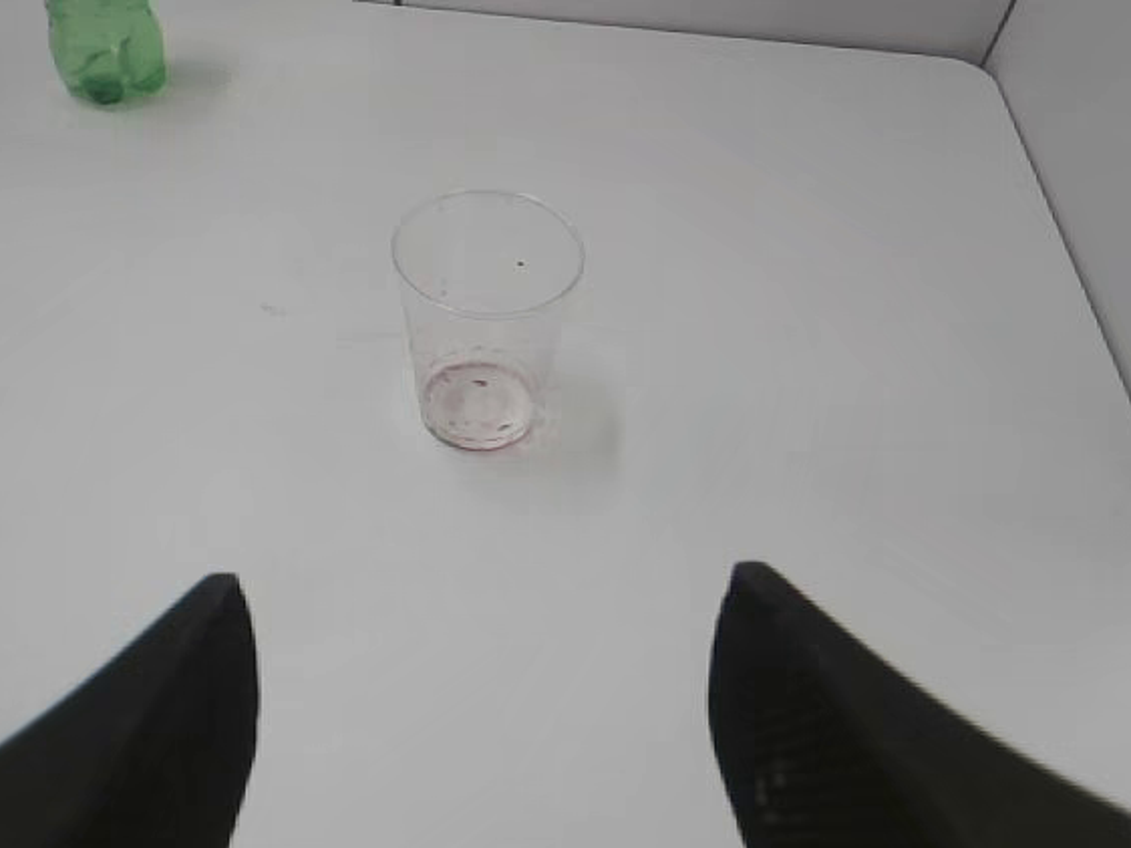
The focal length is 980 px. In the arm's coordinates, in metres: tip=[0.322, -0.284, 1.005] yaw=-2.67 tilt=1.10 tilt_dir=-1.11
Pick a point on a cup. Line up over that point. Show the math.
Cup: pixel (490, 262)
Going straight down, the gripper lands: below the image
Error right in the image ≈ 0.011 m
Error up in the image ≈ 0.267 m
Image right, in the arm's axes = (cos(yaw), sin(yaw)) = (cos(-2.67), sin(-2.67)) = (-0.891, -0.454)
Image up, in the arm's axes = (-sin(yaw), cos(yaw)) = (0.454, -0.891)
Move = error right × image right + error up × image up = 0.011 × (-0.891, -0.454) + 0.267 × (0.454, -0.891) = (0.111, -0.243) m
Goal = tip + move = (0.322, -0.284) + (0.111, -0.243) = (0.433, -0.527) m
Length of the move = √(0.111² + (-0.243)²) = 0.267 m
Lined up before moving (within 0.02 m)? 0.267 ≥ 0.02, so no
